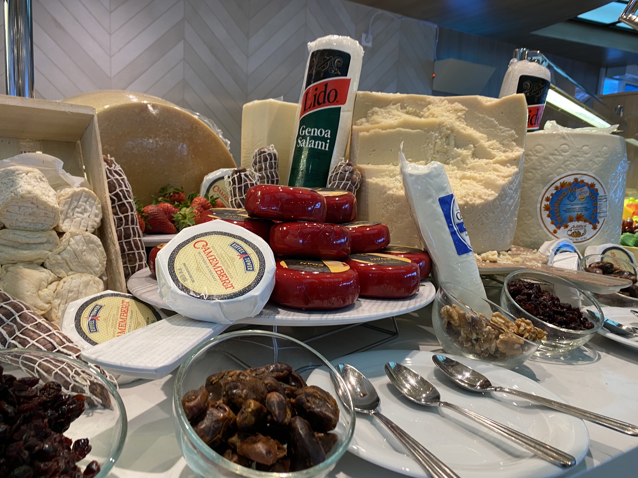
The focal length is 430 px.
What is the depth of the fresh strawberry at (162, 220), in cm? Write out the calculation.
Opposite edges: (145, 230), (176, 230)
Real span ~ 8.1 cm
Span in pixels = 176 - 145 = 31 px
Depth = focal length * real span / span in pixels = 430 * 8.1 / 31 = 112.4 cm
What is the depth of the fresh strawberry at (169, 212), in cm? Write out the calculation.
Opposite edges: (157, 204), (174, 221)
Real span ~ 6.1 cm
Span in pixels = sqrt((174 - 157)**2 + (221 - 204)**2) = 24 px
Depth = focal length * real span / span in pixels = 430 * 6.1 / 24 = 109.3 cm
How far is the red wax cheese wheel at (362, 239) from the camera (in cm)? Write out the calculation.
Opposite edges: (341, 224), (390, 242)
Real span ~ 11.1 cm
Span in pixels = sqrt((390 - 341)**2 + (242 - 224)**2) = 52 px
Depth = focal length * real span / span in pixels = 430 * 11.1 / 52 = 91.8 cm
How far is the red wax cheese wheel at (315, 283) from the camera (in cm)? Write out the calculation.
Opposite edges: (275, 282), (359, 285)
Real span ~ 13.7 cm
Span in pixels = sqrt((359 - 275)**2 + (285 - 282)**2) = 84 px
Depth = focal length * real span / span in pixels = 430 * 13.7 / 84 = 70.1 cm
